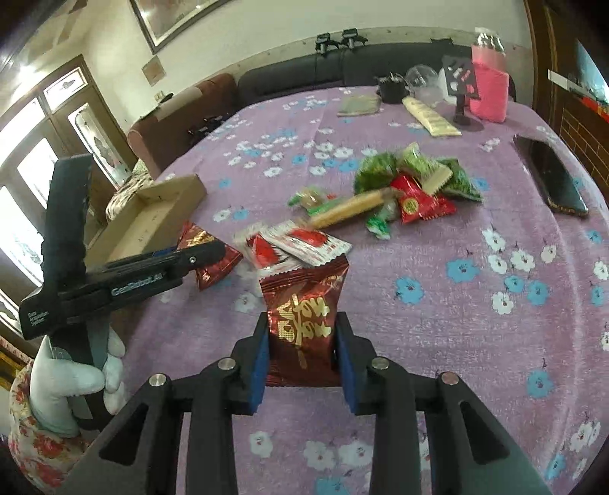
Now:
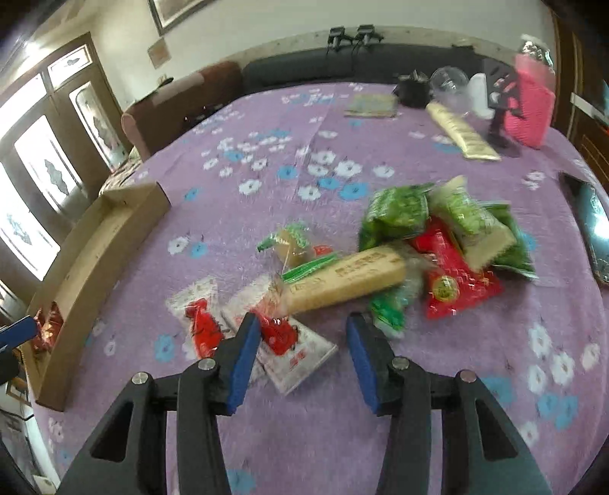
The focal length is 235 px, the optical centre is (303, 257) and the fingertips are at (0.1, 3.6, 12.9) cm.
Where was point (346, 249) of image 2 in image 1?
[348, 195]
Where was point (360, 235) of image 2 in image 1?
[355, 186]
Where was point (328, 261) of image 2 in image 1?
[336, 201]
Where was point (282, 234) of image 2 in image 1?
[304, 191]
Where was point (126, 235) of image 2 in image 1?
[175, 215]
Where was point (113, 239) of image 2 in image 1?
[163, 220]
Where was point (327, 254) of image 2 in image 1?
[335, 198]
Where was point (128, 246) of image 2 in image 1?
[177, 223]
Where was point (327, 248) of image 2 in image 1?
[335, 195]
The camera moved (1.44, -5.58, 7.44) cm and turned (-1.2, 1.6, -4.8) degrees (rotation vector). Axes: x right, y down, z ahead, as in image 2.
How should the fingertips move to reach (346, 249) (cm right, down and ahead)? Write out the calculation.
Match in image 1: (348, 195)
Lens distortion: too large to triangulate
Depth by eye ≈ 15.7 cm
Right of the camera = (x - centre x) · depth / focal length = (346 - 303) · 15.7 / 235 = 2.9 cm
Down from the camera = (y - centre y) · depth / focal length = (249 - 257) · 15.7 / 235 = -0.5 cm
Offset = (right, down, depth) - fingertips = (2.9, -0.5, 15.7) - (0.1, 3.6, 12.9) = (2.8, -4.1, 2.8) cm
Between the fingers? no
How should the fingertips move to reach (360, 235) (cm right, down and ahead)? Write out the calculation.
Match in image 1: (355, 186)
Lens distortion: too large to triangulate
Depth by eye ≈ 14.2 cm
Right of the camera = (x - centre x) · depth / focal length = (360 - 303) · 14.2 / 235 = 3.4 cm
Down from the camera = (y - centre y) · depth / focal length = (235 - 257) · 14.2 / 235 = -1.3 cm
Offset = (right, down, depth) - fingertips = (3.4, -1.3, 14.2) - (0.1, 3.6, 12.9) = (3.3, -4.9, 1.3) cm
Between the fingers? no
